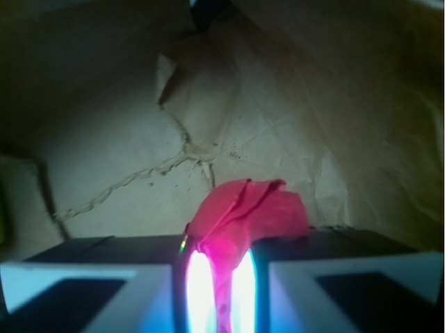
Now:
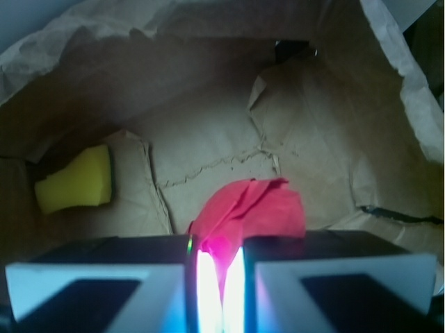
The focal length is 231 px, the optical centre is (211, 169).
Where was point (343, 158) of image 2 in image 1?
[300, 156]
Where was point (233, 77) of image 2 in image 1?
[143, 58]
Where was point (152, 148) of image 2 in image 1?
[46, 168]
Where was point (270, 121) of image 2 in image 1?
[197, 114]
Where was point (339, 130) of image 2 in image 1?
[292, 116]
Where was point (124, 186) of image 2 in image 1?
[19, 223]
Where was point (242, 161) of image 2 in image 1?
[164, 174]
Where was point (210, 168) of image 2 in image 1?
[122, 189]
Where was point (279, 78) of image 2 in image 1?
[205, 52]
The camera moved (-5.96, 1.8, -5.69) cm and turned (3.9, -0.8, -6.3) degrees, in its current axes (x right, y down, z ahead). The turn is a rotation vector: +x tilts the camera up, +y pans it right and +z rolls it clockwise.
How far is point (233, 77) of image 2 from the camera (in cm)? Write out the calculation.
Match in image 1: (143, 58)
Lens distortion: small
With the camera's turn undone = (143, 58) rotated by (-3.9, 0.8, 6.3) degrees = (160, 71)
Shift in x = 160 - 233 = -73 px
Pixels from centre = 160 - 211 = -51 px
Depth = (focal length · move right - pixels from centre · move ahead) / shift = (231 · (-5.96) - (-51) · (-5.69)) / (-73) = (-1376.76 - 290.19) / (-73) = -1666.95 / (-73) = 22.8 cm
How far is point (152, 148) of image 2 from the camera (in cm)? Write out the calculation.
Match in image 1: (46, 168)
Lens distortion: too large to triangulate
Estimated depth ≈ 21.7 cm
